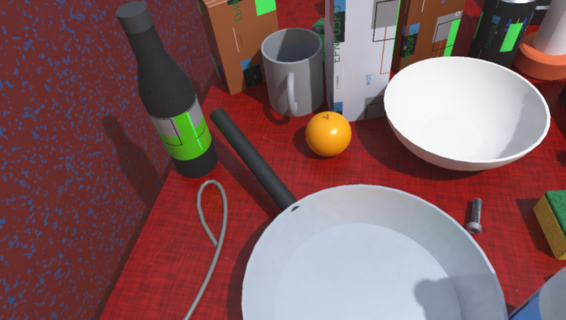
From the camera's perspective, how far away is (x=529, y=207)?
17.49 inches

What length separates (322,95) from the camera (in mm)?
587

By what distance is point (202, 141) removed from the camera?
1.585 ft

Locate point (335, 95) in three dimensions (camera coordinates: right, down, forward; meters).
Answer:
(0.071, -0.088, 0.517)

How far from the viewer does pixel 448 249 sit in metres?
0.399

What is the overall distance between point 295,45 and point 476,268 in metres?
0.387

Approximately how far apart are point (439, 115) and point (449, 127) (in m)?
0.024

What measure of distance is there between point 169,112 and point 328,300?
10.48 inches

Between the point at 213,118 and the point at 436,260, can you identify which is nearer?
the point at 436,260

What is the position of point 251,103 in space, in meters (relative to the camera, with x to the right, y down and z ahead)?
(-0.051, -0.090, 0.607)

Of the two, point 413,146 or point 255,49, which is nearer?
point 413,146

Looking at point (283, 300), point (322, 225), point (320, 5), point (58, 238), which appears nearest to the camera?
point (283, 300)

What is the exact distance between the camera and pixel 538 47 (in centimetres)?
56.4

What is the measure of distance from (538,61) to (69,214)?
2.458 ft

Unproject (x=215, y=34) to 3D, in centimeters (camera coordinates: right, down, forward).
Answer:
(-9.5, -17.8, 53.7)

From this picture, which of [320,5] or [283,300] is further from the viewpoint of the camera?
[320,5]

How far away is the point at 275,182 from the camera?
1.443 ft

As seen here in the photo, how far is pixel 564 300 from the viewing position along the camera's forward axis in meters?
0.253

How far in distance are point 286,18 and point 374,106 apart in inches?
12.76

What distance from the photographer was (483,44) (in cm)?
56.8

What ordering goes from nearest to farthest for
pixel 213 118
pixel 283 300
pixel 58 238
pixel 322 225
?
pixel 283 300 → pixel 322 225 → pixel 213 118 → pixel 58 238

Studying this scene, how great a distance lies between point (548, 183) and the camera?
18.18 inches

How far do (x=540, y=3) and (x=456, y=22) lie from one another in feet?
0.643
